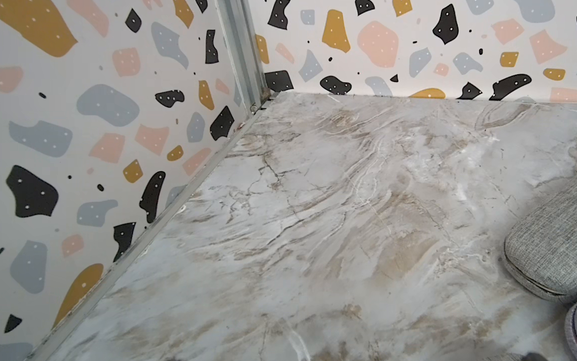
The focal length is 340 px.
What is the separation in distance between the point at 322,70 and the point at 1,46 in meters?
0.343

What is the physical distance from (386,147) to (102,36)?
290 millimetres

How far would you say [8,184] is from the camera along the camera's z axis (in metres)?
0.295

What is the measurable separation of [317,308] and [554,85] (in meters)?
0.414

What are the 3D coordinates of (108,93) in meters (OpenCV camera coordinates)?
(-0.166, -0.077, 0.359)

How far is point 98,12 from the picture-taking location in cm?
34.7

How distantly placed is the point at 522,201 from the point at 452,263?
0.095 meters

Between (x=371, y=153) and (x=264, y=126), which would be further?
(x=264, y=126)

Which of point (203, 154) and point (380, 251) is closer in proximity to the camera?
point (380, 251)

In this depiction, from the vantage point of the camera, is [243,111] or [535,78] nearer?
[535,78]

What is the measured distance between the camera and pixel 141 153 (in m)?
0.398

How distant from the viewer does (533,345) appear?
0.578 feet

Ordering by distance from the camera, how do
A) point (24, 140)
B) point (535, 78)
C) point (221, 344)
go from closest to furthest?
point (221, 344), point (24, 140), point (535, 78)

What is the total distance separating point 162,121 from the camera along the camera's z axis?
42.1cm

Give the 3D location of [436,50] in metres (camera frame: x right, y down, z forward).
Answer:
(0.200, -0.163, 0.426)

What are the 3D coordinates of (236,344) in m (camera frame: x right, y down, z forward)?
(-0.031, 0.099, 0.226)

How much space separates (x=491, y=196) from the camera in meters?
0.271

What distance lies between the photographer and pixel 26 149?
304mm

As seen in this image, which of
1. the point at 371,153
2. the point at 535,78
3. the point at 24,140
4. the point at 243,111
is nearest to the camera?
the point at 24,140

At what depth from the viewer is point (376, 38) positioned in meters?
0.449

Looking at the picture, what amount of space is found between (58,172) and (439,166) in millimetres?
340

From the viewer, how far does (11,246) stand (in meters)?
0.298

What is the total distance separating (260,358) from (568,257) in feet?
0.651
